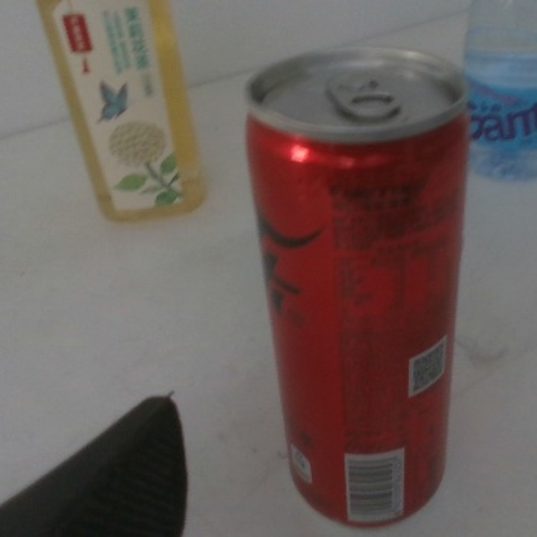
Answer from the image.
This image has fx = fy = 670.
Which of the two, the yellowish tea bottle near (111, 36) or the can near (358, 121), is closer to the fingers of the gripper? the can
